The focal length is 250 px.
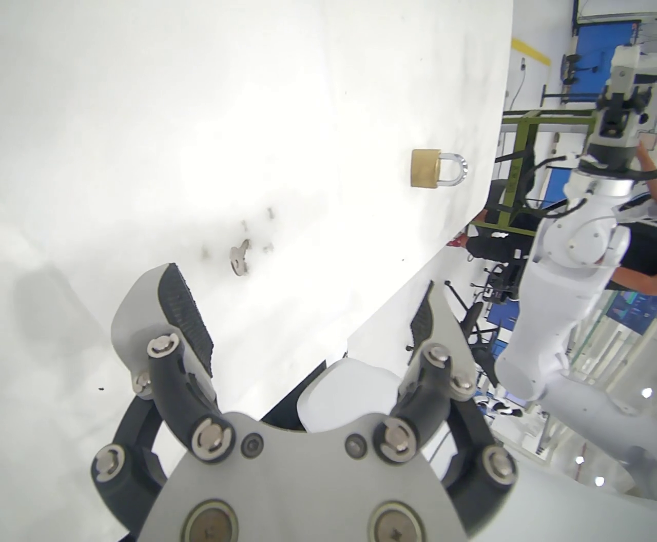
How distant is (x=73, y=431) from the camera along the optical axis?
13.7 cm

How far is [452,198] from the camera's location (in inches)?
16.79

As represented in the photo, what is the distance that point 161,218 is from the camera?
13.7 centimetres

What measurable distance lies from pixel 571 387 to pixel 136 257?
66.8cm

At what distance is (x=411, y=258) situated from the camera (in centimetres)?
38.8

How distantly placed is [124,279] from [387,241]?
0.280m

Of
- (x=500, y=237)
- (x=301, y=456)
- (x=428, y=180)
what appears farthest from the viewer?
(x=500, y=237)

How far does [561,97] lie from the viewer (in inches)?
117.76

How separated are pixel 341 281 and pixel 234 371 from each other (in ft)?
0.463

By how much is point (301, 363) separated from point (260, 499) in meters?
0.234

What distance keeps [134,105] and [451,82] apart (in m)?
0.372

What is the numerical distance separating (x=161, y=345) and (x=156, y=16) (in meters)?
0.153

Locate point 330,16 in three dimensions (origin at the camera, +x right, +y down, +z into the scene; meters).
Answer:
(0.014, -0.187, 0.166)

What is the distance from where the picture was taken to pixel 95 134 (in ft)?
0.349

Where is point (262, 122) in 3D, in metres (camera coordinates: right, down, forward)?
(-0.032, -0.100, 0.159)

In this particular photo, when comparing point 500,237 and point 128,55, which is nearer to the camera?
point 128,55

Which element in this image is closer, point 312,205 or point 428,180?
point 312,205

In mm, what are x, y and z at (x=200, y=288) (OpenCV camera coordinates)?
(-75, 10, 166)

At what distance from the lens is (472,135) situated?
397 millimetres

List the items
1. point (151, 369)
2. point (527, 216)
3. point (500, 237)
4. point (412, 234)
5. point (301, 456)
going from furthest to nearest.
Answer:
point (500, 237) → point (527, 216) → point (412, 234) → point (151, 369) → point (301, 456)

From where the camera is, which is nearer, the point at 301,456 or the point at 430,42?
the point at 301,456

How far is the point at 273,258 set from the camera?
200mm

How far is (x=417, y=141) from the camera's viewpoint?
0.966 ft
